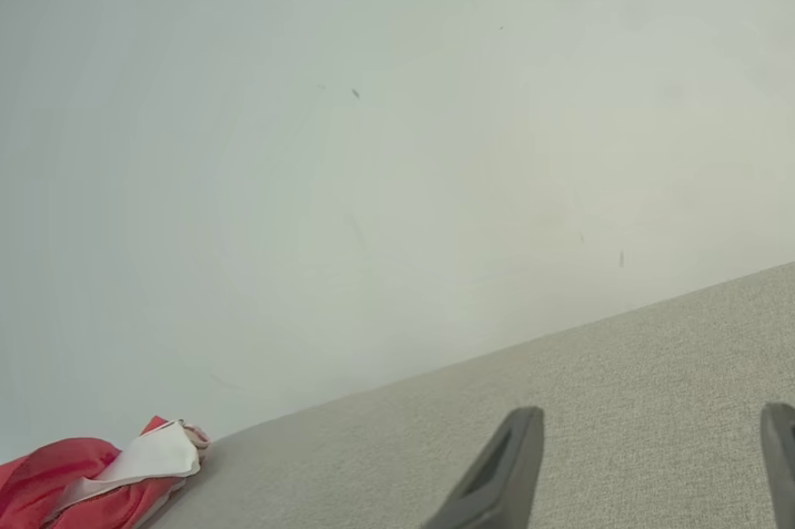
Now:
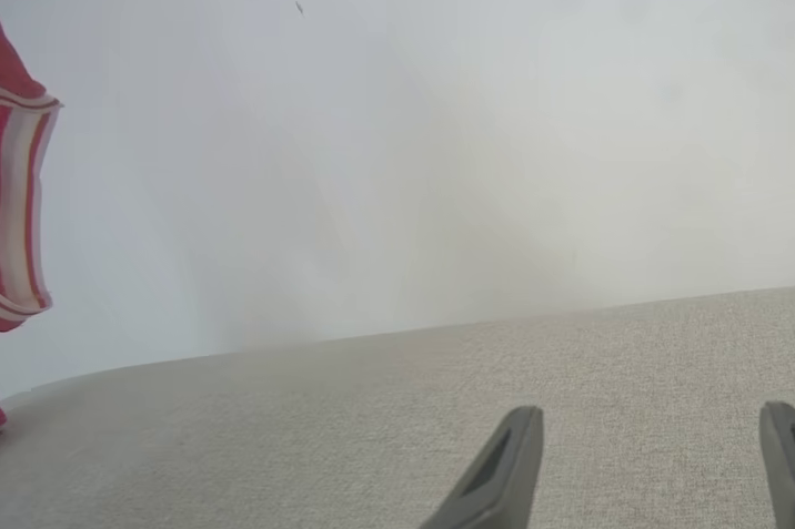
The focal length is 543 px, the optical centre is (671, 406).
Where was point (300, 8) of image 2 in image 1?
[357, 90]
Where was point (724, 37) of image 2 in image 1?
[725, 37]
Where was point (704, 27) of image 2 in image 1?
[706, 32]
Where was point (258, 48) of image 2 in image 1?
[327, 131]
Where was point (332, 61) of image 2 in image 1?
[390, 131]
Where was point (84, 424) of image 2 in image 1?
[253, 468]
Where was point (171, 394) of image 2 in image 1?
[316, 433]
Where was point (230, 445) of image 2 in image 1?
[379, 462]
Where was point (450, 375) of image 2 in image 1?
[540, 379]
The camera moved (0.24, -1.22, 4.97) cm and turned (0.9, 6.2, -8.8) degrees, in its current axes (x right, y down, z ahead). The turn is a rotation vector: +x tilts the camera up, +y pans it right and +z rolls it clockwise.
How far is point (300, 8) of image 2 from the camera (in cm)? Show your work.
Match in image 1: (357, 90)
Lens distortion: too large to triangulate
Depth by eye ≈ 44.3 cm
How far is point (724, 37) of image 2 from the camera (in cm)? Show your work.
Match in image 1: (725, 37)
Lens distortion: small
With the camera's turn undone = (725, 37) rotated by (-0.9, -6.2, 8.8) degrees = (720, 61)
Disparity in y = 61 - 37 = 24 px
Pixels from centre = 61 - 406 = -345 px
Depth = (focal length * move down - pixels from centre * move ahead) / disparity = (543 * (-1.22) - (-345) * 4.97) / 24 = (-662.46 - (-1714.65)) / 24 = 1052.19 / 24 = 43.8 cm
